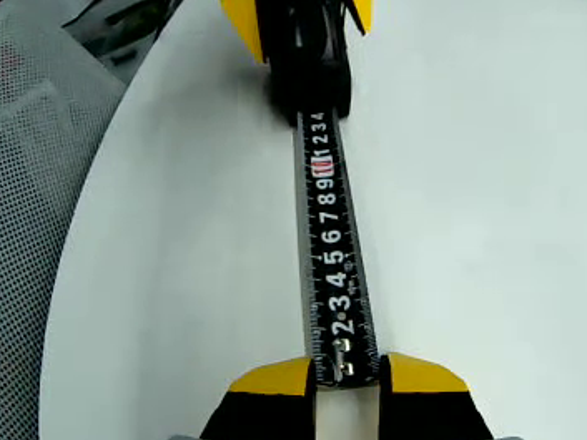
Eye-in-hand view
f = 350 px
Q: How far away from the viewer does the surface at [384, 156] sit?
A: 180 mm
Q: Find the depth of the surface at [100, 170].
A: 236 mm
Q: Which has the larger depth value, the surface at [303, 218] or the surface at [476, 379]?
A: the surface at [303, 218]
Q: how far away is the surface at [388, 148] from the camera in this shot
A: 183 mm
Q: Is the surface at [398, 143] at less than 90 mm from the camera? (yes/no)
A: no
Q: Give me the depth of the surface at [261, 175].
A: 193 mm
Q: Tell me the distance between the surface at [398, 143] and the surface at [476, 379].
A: 127 mm
